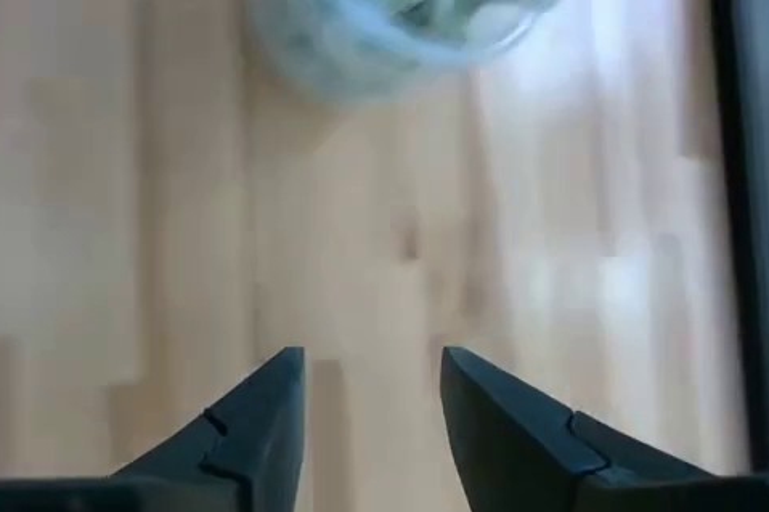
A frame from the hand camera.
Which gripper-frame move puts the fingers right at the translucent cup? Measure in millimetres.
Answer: 7 mm left, then 68 mm up, then 100 mm forward
